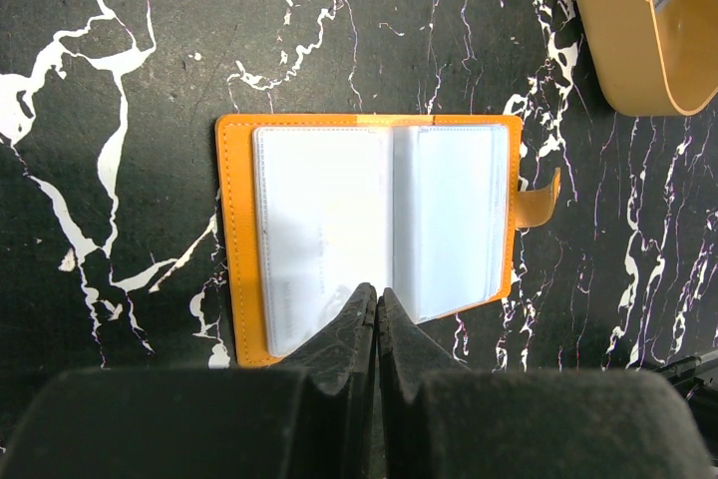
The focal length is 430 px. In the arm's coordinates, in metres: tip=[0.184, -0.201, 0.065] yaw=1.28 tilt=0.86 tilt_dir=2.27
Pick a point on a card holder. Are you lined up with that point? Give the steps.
Card holder: at (326, 220)
Going straight down, the gripper lands at: (323, 269)
Error right in the image ~ 0.001 m
Error up in the image ~ 0.021 m
Image right, in the arm's axes = (cos(yaw), sin(yaw)) = (cos(1.28), sin(1.28)) = (0.287, 0.958)
Image up, in the arm's axes = (-sin(yaw), cos(yaw)) = (-0.958, 0.287)
Move = error right * image right + error up * image up = 0.001 * (0.287, 0.958) + 0.021 * (-0.958, 0.287) = (-0.020, 0.007) m
Goal = tip + move = (0.184, -0.201) + (-0.020, 0.007) = (0.164, -0.194) m
Length of the move = sqrt((-0.020)**2 + 0.007**2) = 0.021 m
Lined up (within 0.02 m)? 0.021 >= 0.02, so no
